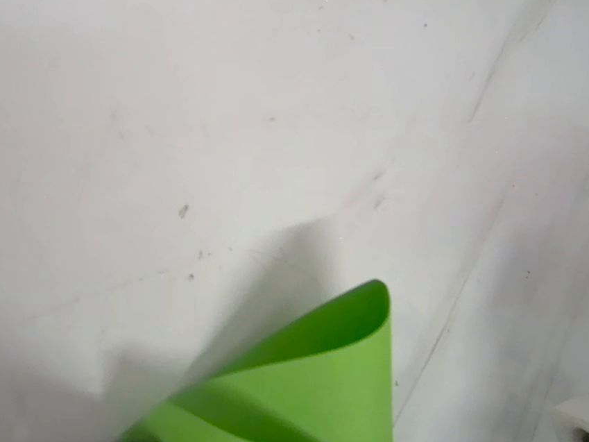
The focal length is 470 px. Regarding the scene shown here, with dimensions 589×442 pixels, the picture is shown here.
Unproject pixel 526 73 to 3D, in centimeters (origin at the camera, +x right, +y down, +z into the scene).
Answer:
(9.7, -6.3, 25.3)

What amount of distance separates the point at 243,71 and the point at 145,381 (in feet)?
0.22

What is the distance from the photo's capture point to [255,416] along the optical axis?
11.0 cm

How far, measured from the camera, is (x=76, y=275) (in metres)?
0.08

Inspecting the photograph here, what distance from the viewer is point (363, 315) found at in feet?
0.42

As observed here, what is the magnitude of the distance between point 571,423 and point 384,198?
0.415 feet

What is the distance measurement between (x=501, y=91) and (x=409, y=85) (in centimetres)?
7.9

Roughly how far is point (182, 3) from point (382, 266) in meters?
0.10

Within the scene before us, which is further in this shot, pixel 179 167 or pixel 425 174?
pixel 425 174

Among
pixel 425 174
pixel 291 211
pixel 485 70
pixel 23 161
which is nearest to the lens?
pixel 23 161

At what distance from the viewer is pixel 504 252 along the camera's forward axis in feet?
0.81

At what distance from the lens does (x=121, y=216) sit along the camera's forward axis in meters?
0.08

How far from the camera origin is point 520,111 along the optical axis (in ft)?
0.82

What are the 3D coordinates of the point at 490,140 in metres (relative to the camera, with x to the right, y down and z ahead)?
(0.074, -0.031, 0.225)

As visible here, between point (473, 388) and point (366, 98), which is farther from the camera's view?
point (473, 388)

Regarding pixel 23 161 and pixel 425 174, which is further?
pixel 425 174

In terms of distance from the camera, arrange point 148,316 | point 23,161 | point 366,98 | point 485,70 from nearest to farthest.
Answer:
1. point 23,161
2. point 148,316
3. point 366,98
4. point 485,70

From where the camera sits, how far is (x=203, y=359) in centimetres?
10.6

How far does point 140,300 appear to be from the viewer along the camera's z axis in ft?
0.30

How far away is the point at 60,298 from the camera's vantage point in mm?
76

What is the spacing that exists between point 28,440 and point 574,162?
1.061ft

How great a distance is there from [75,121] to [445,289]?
159mm

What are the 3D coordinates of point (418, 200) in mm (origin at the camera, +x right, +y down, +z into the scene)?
(38, -7, 179)
